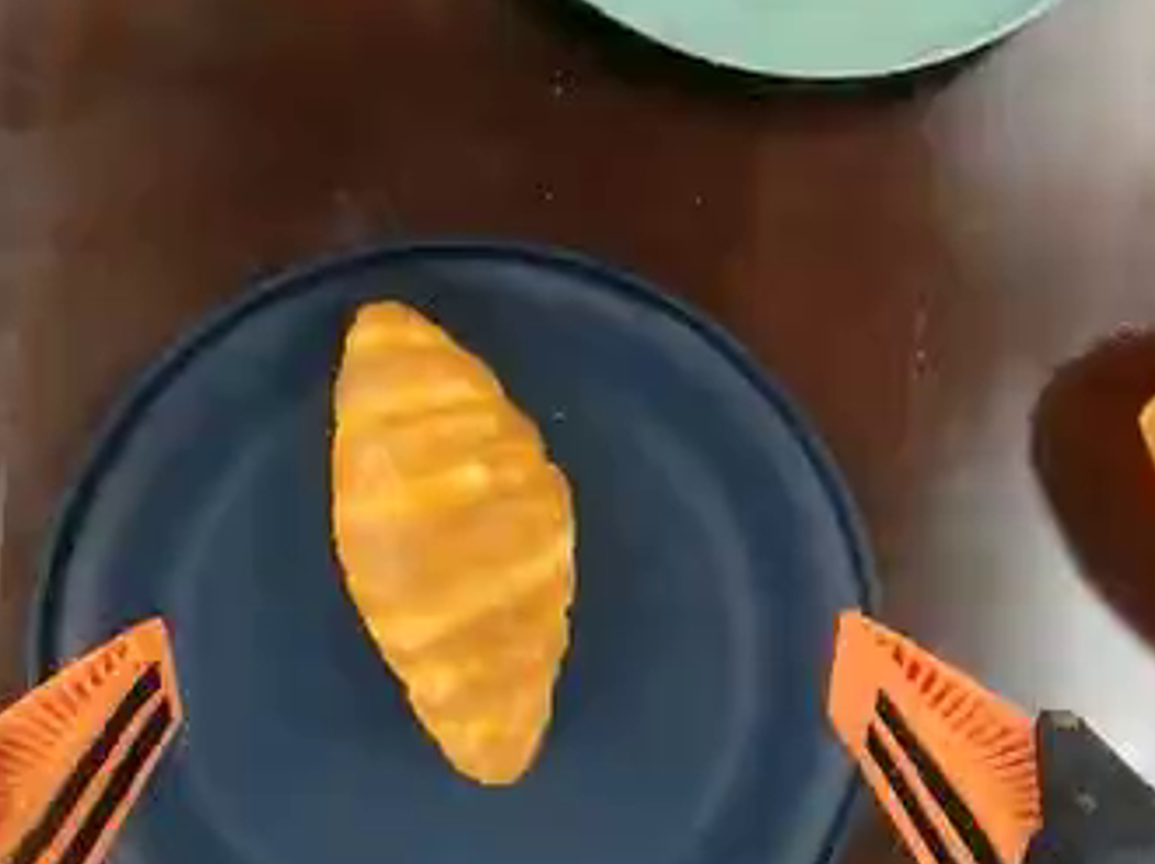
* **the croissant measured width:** 68 mm.
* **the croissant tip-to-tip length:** 126 mm.
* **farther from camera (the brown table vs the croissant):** The brown table.
